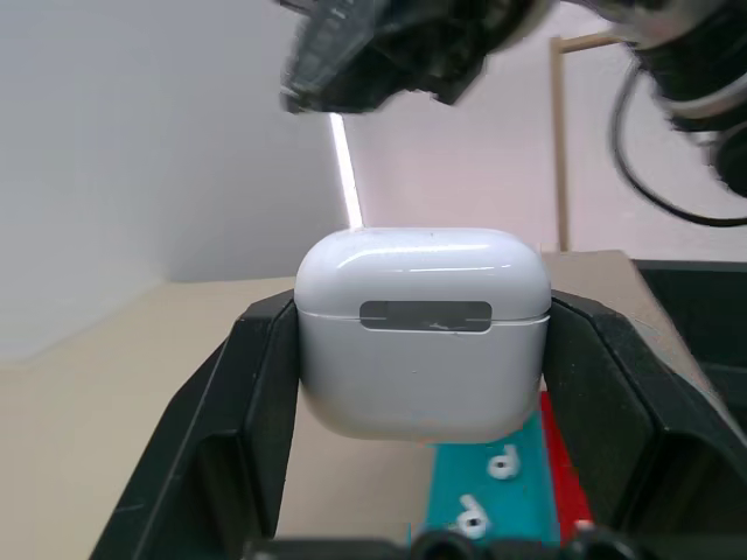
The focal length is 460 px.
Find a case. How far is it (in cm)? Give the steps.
Pixel: (423, 327)
Endpoints: (300, 335), (544, 335)
Apparent span = 544 - 300 = 244 px
Physical span ≈ 4.6 cm
Depth = focal length × physical span / apparent span = 460 × 4.6 / 244 = 8.7 cm
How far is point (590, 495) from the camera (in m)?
0.072
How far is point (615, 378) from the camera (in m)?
0.066
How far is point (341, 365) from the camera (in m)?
0.089
